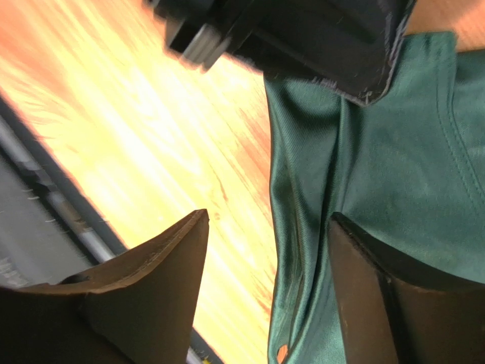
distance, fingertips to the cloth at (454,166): 10 centimeters
